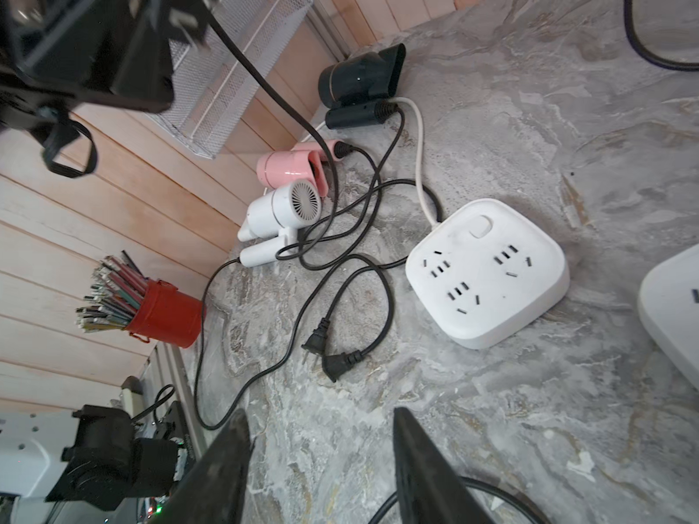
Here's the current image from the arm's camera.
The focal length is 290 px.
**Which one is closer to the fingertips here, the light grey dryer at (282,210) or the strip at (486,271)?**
strip

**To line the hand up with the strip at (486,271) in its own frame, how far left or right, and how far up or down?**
12.3 cm to the right, then 2.0 cm down

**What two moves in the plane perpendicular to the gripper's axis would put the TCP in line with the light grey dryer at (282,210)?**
6.2 cm to the left, then 4.5 cm down

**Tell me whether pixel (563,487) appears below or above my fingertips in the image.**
below

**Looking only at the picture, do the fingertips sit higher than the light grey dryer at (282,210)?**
no

